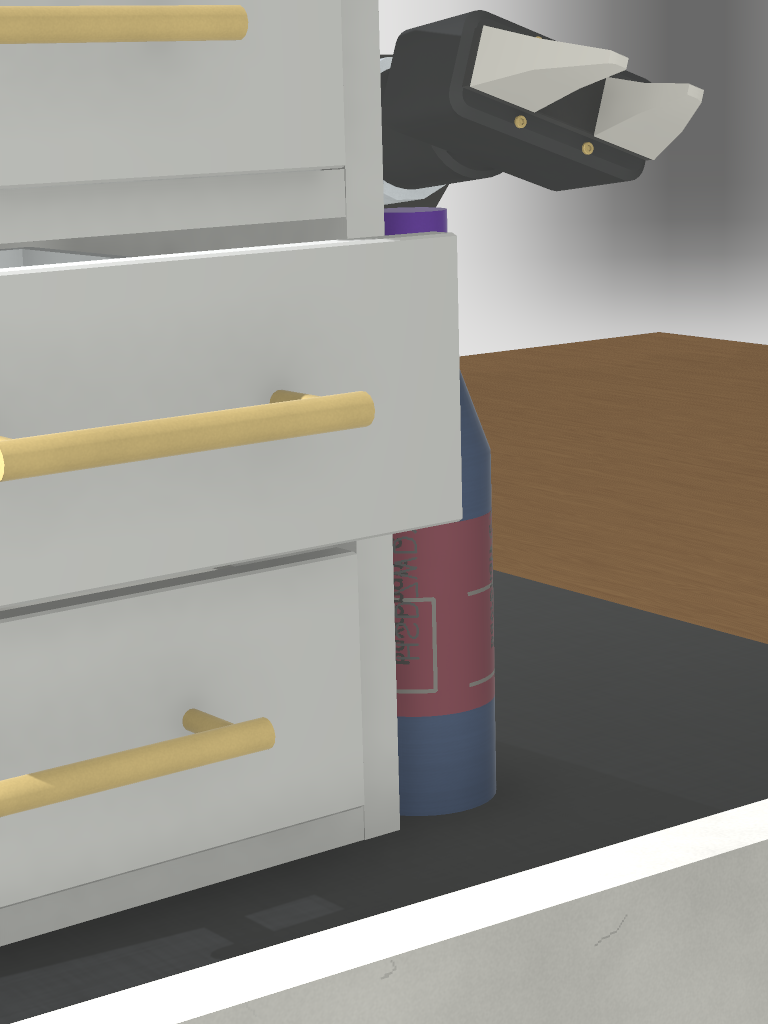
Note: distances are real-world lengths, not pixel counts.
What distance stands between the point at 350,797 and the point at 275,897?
0.169ft

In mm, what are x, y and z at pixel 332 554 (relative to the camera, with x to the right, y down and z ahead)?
(-18, 15, 779)

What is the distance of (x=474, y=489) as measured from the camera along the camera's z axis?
82.9cm

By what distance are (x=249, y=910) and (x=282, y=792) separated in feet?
0.150

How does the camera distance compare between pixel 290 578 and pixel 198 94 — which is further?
pixel 290 578

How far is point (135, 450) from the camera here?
608mm

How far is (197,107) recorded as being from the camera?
2.347 ft

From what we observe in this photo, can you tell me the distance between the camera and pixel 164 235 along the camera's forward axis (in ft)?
2.854

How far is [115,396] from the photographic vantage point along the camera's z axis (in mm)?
642

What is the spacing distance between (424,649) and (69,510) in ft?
0.744

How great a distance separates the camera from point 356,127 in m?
0.770

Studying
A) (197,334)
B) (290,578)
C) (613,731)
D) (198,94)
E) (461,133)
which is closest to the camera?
(197,334)

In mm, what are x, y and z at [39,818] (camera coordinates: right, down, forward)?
(-113, 101, 717)

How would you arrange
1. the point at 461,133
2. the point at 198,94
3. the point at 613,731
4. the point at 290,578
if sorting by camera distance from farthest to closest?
the point at 613,731 > the point at 461,133 > the point at 290,578 > the point at 198,94

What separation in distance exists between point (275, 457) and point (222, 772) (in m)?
0.135

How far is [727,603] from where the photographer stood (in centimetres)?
362.9

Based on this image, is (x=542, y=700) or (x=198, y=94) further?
(x=542, y=700)

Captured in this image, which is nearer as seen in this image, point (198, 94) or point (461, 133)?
point (198, 94)

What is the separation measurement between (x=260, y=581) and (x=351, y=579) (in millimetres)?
40

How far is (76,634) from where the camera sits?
715 millimetres

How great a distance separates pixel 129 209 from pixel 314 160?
0.070m

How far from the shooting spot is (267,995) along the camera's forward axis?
1.396 feet

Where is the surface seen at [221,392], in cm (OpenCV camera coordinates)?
(-5.0, -3.6, 66.5)
